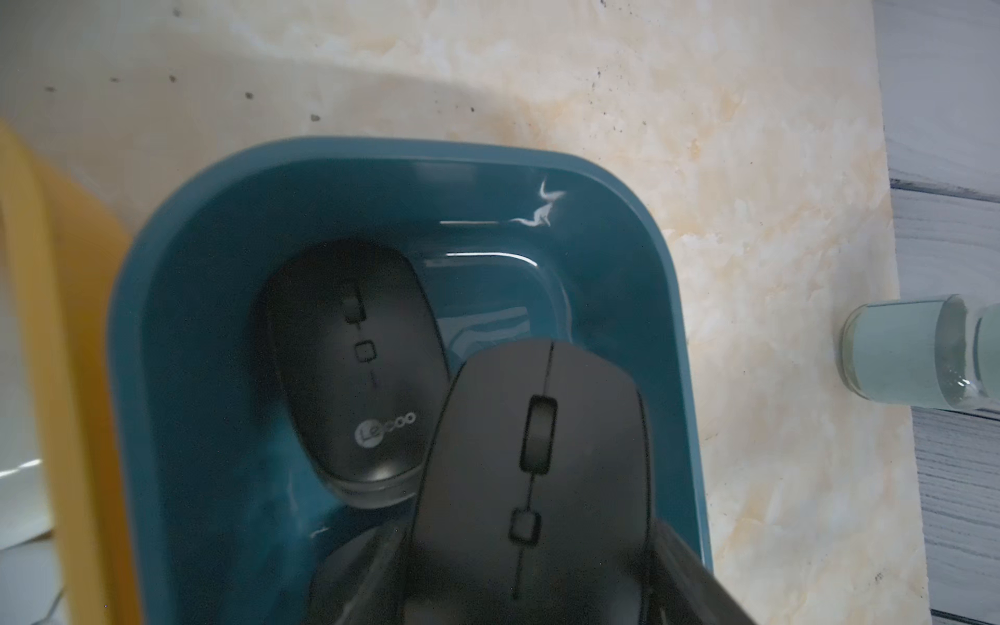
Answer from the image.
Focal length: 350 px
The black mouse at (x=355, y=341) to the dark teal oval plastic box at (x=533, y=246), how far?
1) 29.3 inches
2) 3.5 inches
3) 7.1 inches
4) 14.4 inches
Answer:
2)
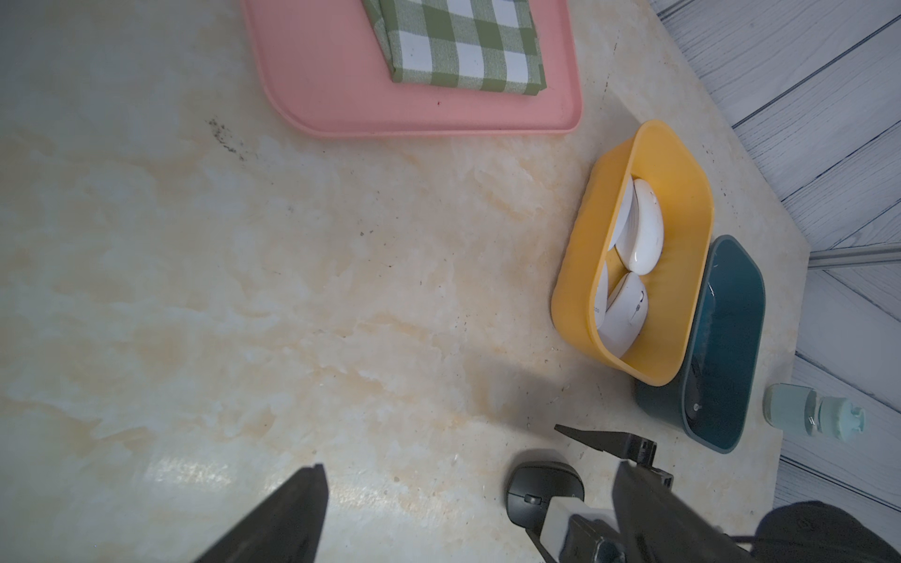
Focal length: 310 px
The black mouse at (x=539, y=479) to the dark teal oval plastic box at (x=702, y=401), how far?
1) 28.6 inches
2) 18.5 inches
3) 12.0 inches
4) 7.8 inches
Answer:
3)
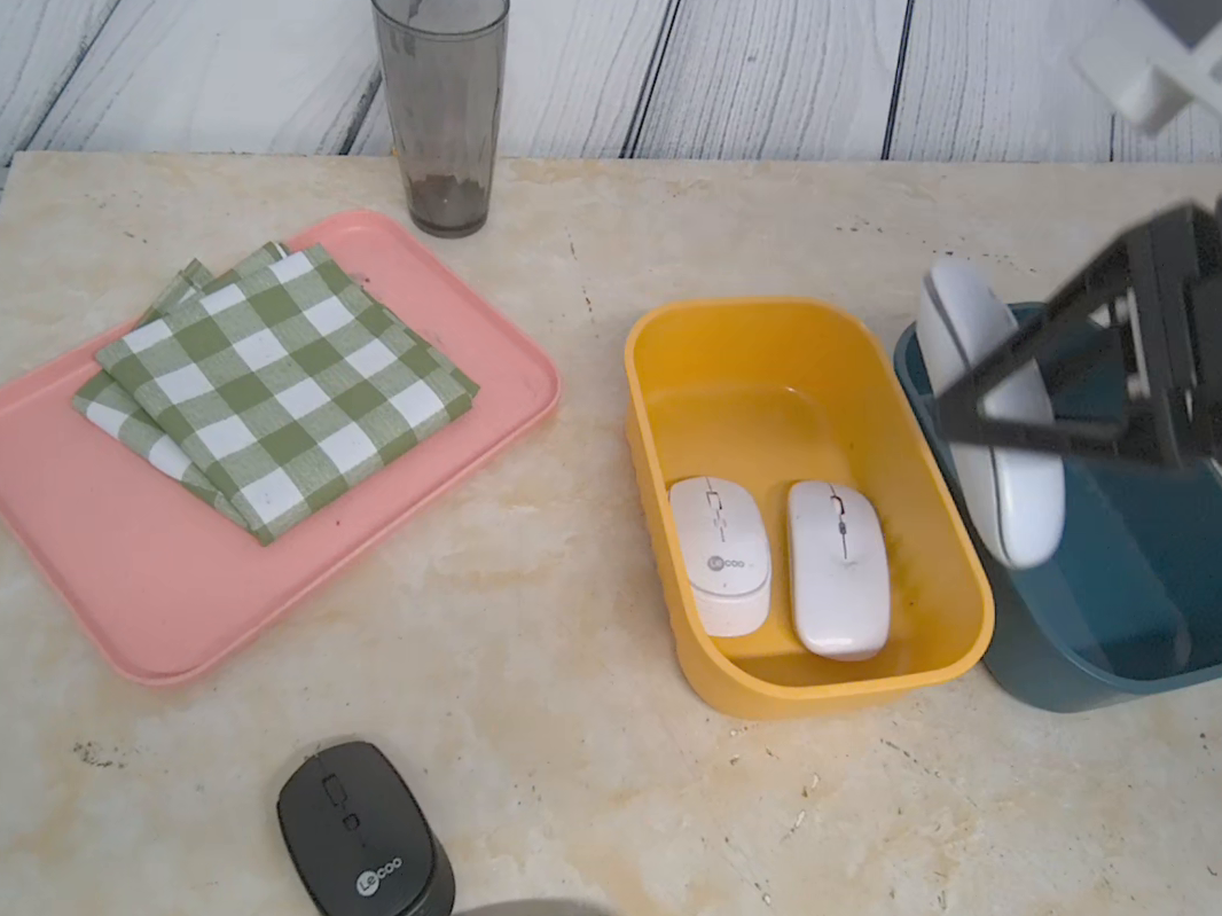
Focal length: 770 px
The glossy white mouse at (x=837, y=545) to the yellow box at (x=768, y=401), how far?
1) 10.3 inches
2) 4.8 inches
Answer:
2)
